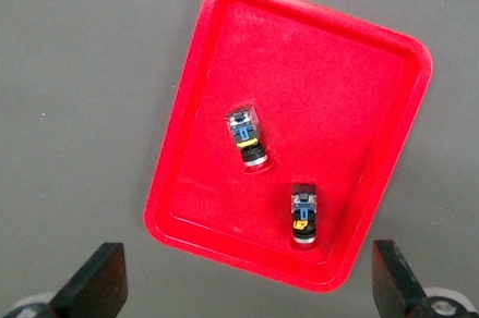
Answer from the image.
**In image space from the wrist cam, does the gripper go up or down toward the red plastic tray at (333,82)?**
Up.

**Distance the end effector must still advance to come level with the red plastic tray at (333,82)? Use metres. A rough figure will do.**
0.34 m.

**side-to-side offset of the red plastic tray at (333,82) from fingertips
Use metres. A rough figure will do.**
Right: 0.08 m.

